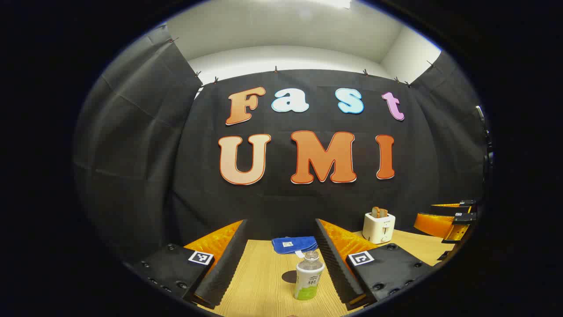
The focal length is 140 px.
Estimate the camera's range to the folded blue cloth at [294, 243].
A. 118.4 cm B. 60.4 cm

B

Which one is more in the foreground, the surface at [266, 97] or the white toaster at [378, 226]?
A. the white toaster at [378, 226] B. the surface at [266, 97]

A

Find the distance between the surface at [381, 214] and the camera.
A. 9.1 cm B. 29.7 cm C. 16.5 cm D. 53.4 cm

D

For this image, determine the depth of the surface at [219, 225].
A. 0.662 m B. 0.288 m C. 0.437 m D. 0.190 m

A

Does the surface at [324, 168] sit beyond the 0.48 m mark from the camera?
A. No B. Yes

B

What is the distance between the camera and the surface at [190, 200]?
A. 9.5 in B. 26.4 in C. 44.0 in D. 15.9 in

B

